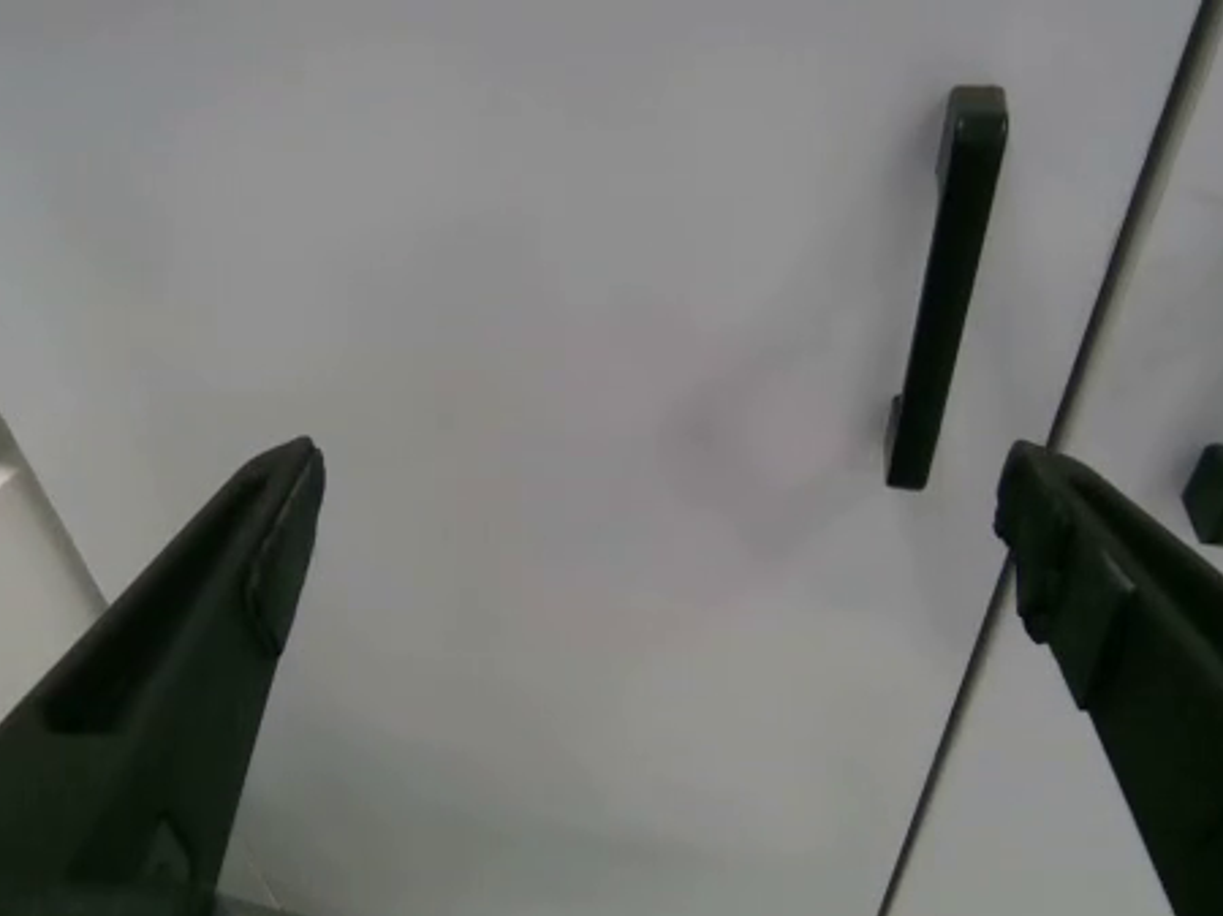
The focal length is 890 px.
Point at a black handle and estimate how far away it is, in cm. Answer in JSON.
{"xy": [974, 134], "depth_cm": 19.5}
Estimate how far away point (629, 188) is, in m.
0.241
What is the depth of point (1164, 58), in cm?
19.1
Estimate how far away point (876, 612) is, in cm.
31.1
